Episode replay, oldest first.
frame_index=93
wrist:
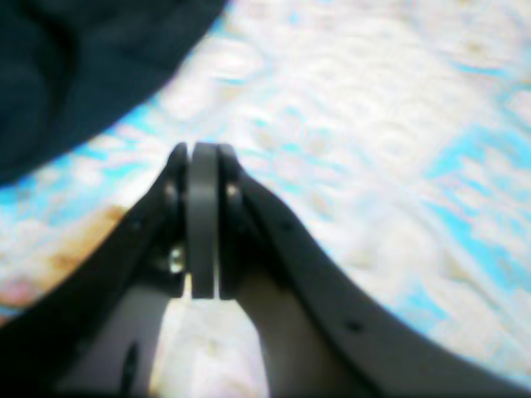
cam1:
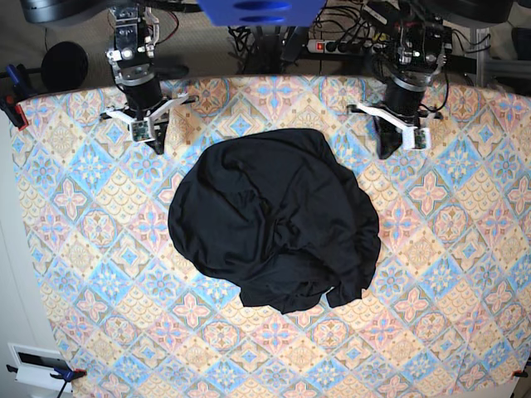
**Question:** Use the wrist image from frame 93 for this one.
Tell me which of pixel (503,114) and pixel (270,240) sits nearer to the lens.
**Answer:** Pixel (270,240)

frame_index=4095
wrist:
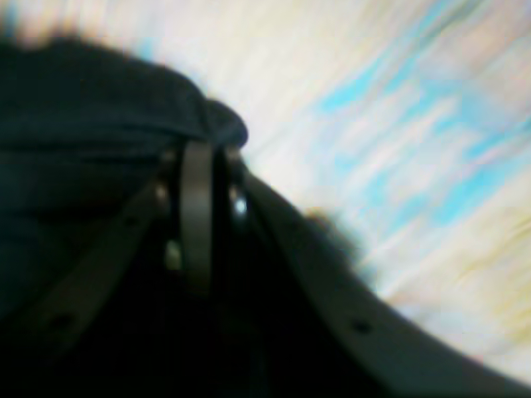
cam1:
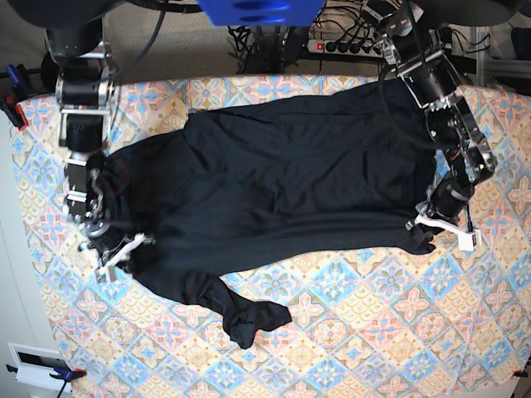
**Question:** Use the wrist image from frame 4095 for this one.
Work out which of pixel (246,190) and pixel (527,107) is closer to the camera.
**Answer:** Pixel (246,190)

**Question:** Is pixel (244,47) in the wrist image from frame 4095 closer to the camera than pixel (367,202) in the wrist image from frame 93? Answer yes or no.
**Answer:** No

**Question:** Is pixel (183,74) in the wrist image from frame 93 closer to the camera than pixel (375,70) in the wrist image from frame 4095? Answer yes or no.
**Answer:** Yes

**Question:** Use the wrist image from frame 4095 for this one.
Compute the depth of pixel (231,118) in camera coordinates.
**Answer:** Around 198 millimeters

